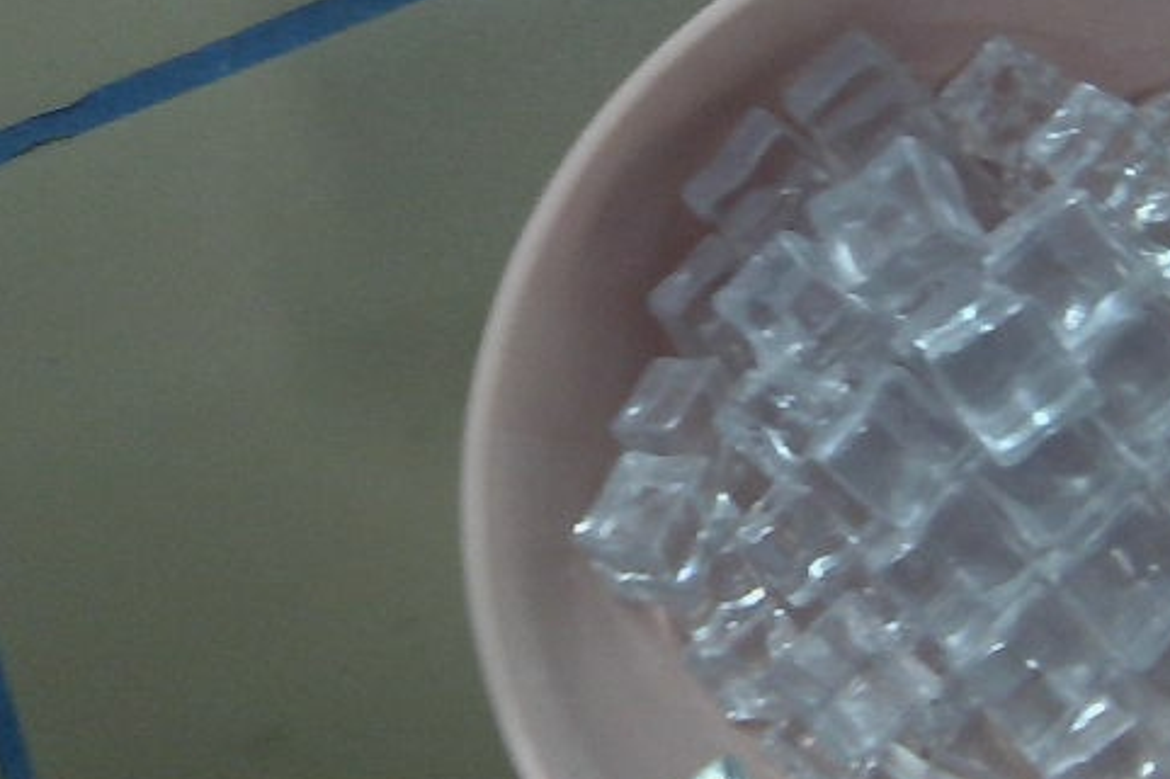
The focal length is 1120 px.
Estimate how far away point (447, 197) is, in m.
0.29
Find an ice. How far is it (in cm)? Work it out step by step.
Location: (998, 362)
Opposite edges: (963, 308), (1050, 434)
Apparent size = √((1050 - 963)² + (434 - 308)²) = 153 px
True size ≈ 2.8 cm
Depth = focal length · true size / apparent size = 1120 · 2.8 / 153 = 20.5 cm
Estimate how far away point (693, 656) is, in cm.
23.4
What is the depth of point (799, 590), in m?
0.23
